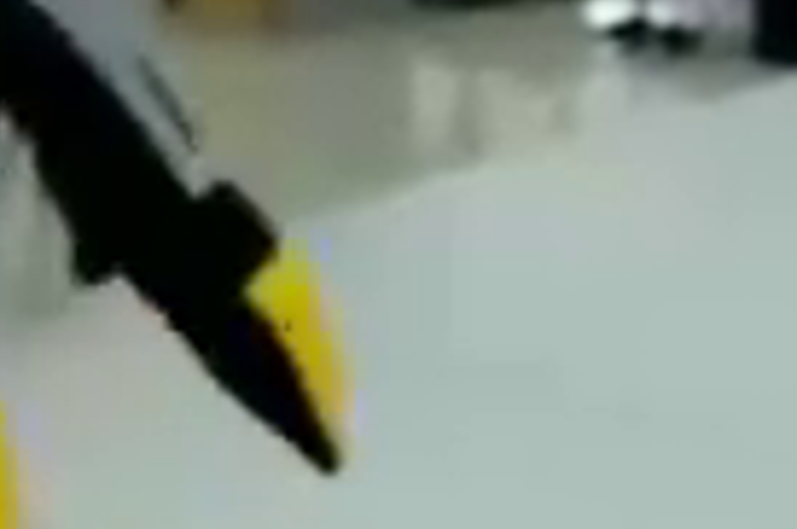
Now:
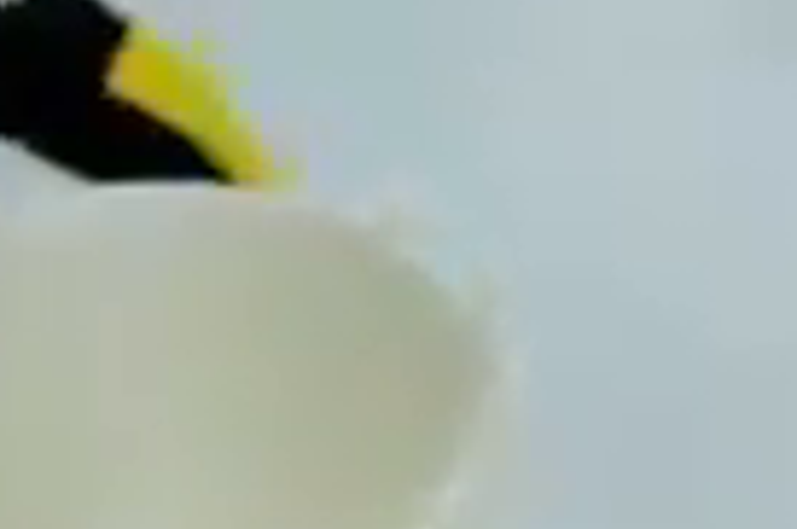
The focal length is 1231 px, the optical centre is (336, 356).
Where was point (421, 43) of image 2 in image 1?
[584, 264]
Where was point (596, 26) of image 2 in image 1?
[692, 239]
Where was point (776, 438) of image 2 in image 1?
out of view
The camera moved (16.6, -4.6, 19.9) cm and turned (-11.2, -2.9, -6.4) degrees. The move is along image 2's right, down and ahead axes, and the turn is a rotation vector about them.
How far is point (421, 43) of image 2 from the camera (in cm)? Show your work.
In image 1: (584, 264)
Lens distortion: too large to triangulate
Depth ≈ 51.5 cm
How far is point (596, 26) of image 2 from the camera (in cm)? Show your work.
In image 1: (692, 239)
Lens distortion: too large to triangulate
Depth ≈ 53.5 cm
